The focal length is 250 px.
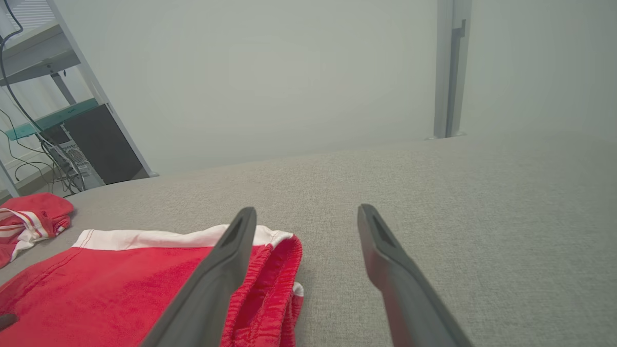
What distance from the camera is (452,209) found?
257 millimetres

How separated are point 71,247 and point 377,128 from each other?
653 mm

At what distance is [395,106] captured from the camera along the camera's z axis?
0.65 meters

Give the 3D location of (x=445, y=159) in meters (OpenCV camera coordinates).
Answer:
(0.184, -0.018, 0.345)

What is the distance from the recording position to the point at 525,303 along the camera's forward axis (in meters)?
0.17

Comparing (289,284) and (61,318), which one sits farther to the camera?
(61,318)

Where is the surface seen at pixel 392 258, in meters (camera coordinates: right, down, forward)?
(0.026, 0.026, 0.079)

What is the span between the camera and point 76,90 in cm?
120.5

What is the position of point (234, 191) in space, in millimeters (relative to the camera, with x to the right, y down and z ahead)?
(-107, 27, 367)

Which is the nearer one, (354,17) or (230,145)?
(354,17)

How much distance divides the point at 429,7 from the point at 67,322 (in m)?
0.75

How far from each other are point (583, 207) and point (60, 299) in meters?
0.51

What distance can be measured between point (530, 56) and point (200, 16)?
76.7cm

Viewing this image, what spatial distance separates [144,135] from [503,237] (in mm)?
913

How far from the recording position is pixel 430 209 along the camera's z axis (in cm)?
26.3

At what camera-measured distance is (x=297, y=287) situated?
200 millimetres

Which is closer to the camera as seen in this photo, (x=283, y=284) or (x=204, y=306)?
(x=204, y=306)

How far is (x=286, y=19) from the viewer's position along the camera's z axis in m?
0.58

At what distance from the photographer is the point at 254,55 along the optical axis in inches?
24.68

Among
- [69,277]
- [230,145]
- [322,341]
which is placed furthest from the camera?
[230,145]

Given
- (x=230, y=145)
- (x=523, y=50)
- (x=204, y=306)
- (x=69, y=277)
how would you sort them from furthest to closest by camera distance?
(x=230, y=145) > (x=523, y=50) > (x=69, y=277) > (x=204, y=306)

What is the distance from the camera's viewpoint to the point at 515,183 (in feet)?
0.91

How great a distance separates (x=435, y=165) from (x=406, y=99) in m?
0.36
